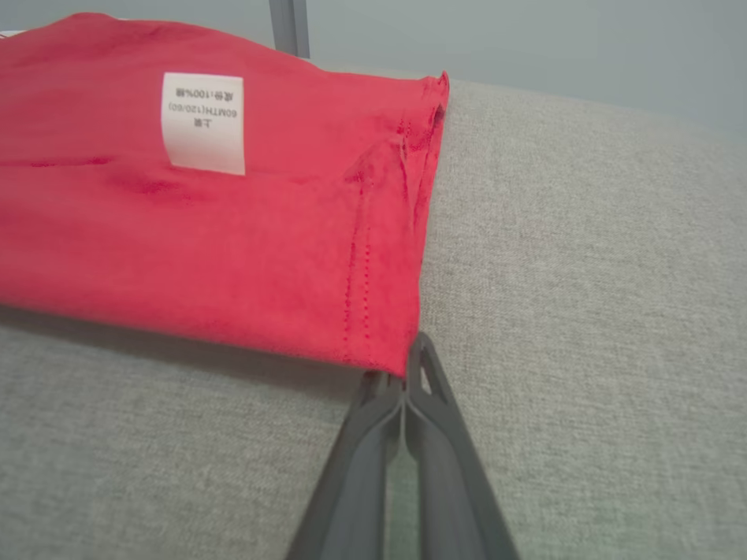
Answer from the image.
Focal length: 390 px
- Which vertical edge of the frame is not the closest one to the garment at pixel 53,222, right or left?
= right
- If this photo were rotated 90 degrees clockwise, would the garment at pixel 53,222 end up nearer the bottom or top?
= top
